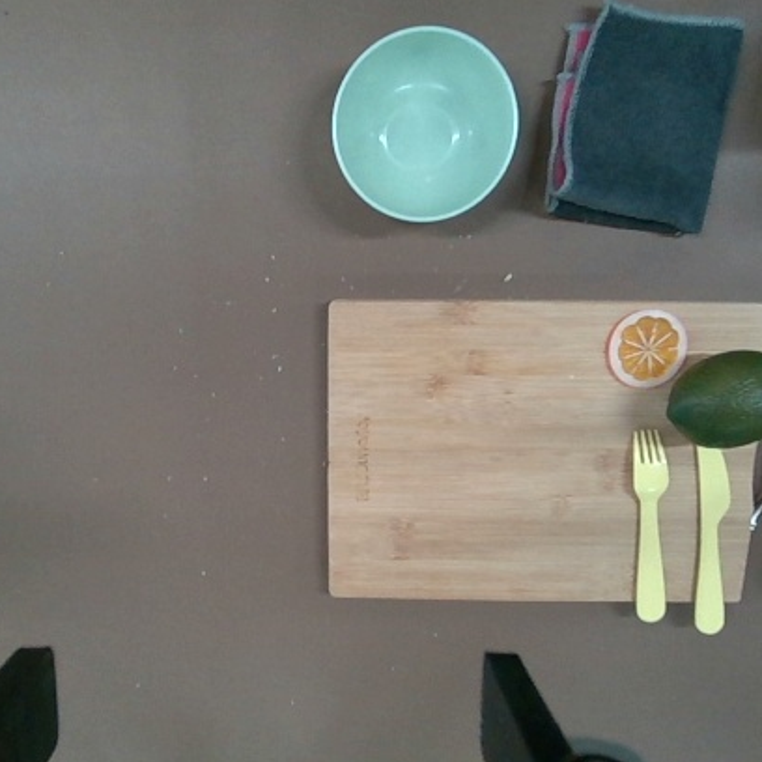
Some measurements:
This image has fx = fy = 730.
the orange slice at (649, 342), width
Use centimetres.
5.6 centimetres
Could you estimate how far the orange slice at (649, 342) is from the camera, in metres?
0.523 metres
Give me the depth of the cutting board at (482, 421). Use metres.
0.546 metres
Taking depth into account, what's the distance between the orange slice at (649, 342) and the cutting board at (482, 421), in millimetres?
132 millimetres
